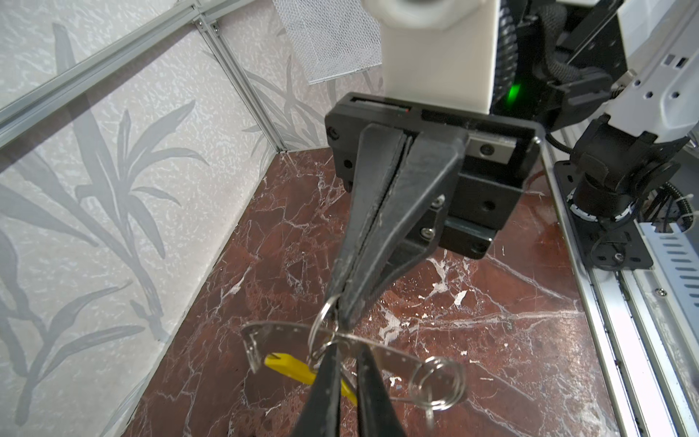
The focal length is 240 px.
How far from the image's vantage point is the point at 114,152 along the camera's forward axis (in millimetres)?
467

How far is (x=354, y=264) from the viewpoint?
9.3 centimetres

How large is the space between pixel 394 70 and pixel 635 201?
450 mm

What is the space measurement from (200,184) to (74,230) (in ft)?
0.805

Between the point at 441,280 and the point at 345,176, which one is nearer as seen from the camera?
the point at 345,176

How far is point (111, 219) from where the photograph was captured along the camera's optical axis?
1.515 feet

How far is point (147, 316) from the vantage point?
51.0 cm

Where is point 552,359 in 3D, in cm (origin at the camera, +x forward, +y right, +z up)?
(30.9, 25.7, -16.8)

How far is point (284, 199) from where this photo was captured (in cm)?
66.7

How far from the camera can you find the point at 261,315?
1.579ft

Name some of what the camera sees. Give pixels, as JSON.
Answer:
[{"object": "keyring", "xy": [280, 335]}, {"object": "coiled split ring", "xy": [441, 404]}, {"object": "small wire ring", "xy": [314, 329]}, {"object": "yellow plastic strip", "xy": [287, 366]}]

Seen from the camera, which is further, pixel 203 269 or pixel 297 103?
pixel 297 103

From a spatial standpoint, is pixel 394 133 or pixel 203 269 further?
pixel 203 269

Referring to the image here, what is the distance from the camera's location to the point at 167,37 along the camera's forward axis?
549 mm

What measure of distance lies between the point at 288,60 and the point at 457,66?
678mm

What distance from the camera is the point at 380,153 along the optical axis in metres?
0.109

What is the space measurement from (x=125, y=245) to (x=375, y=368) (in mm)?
601

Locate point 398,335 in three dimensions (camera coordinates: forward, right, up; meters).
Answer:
(0.382, 0.078, -0.172)
